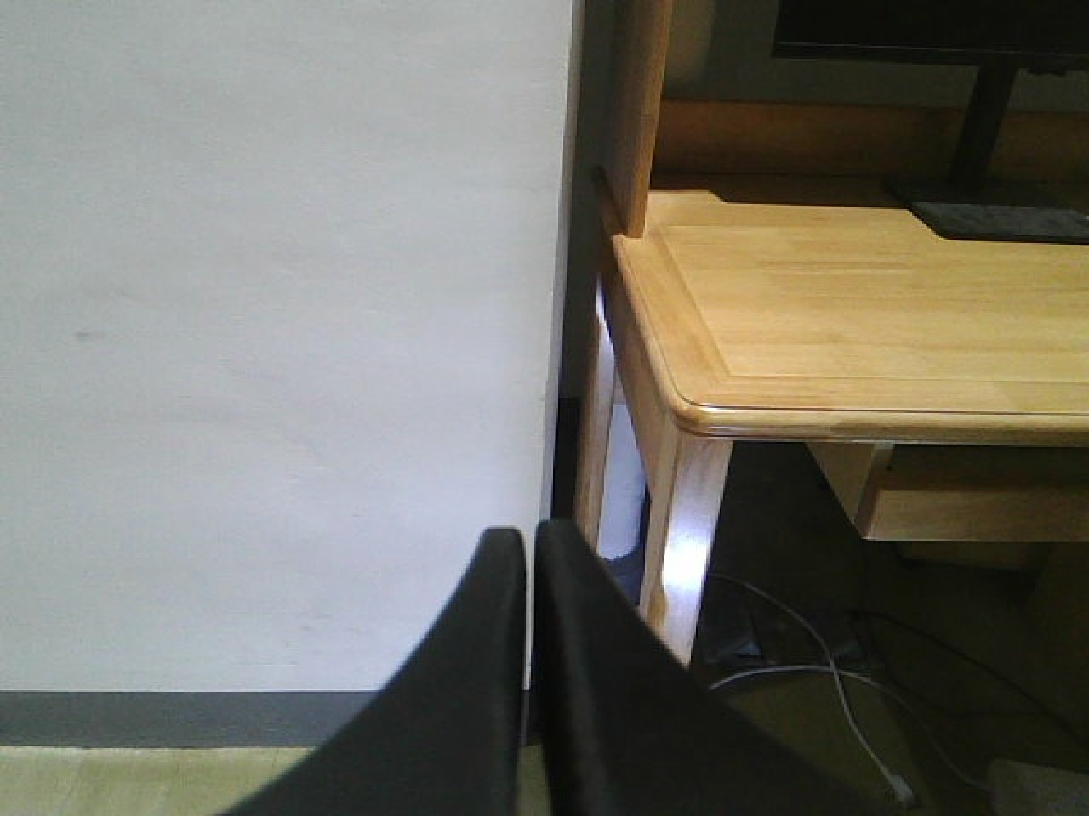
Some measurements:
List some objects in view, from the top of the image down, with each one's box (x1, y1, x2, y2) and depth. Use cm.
1. black computer monitor: [773, 0, 1089, 243], 77.5 cm
2. black cable: [851, 612, 1046, 719], 134.1 cm

